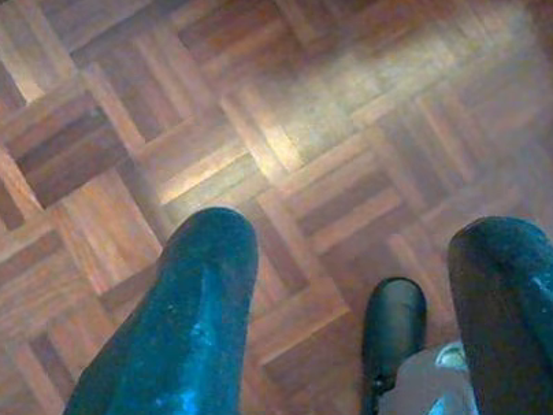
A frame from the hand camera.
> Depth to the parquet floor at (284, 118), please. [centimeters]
67.2
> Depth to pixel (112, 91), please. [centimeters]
69.0
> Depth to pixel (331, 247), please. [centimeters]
65.7
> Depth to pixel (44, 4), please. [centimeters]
70.4
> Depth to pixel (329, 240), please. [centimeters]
65.7
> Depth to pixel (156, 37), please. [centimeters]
69.2
